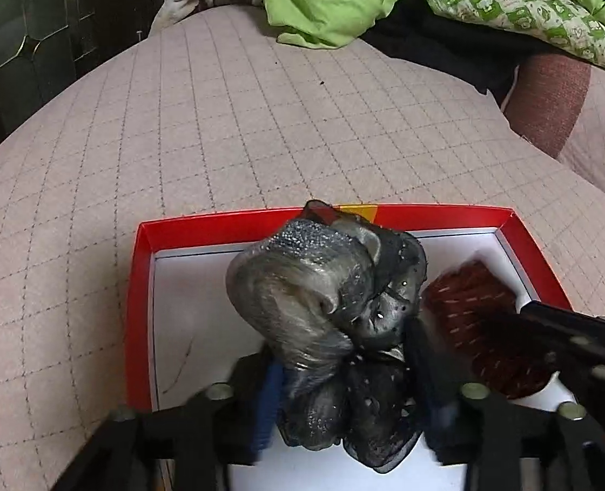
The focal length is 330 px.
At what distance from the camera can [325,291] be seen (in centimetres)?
9.4

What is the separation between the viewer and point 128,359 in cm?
12.1

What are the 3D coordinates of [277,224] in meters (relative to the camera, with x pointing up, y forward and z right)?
(0.011, 0.184, -0.014)

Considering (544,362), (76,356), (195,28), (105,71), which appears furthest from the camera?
(195,28)

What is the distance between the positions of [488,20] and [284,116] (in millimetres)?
347

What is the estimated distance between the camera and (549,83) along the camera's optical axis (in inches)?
13.98

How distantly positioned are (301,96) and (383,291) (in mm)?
269

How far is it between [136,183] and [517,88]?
53.6 cm

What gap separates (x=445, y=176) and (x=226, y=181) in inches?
7.56

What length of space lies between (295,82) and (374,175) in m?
0.149

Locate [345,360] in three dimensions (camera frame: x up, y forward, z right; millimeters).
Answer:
(-35, 97, 13)

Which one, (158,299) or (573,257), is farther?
(573,257)

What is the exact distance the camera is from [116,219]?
0.195 metres

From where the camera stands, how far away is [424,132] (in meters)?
0.313

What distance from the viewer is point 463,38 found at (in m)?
0.380

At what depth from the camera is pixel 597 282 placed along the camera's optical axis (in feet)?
0.777

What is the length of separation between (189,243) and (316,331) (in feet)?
0.366

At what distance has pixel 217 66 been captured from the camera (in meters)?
0.327

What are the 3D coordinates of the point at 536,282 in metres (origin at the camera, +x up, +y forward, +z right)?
(-0.029, 0.202, 0.173)

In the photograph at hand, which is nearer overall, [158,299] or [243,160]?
[158,299]

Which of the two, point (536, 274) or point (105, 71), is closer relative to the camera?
point (536, 274)

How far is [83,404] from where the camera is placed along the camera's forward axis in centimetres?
12.6

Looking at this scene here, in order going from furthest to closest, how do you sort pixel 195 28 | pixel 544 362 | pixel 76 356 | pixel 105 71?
pixel 195 28 > pixel 105 71 > pixel 76 356 > pixel 544 362
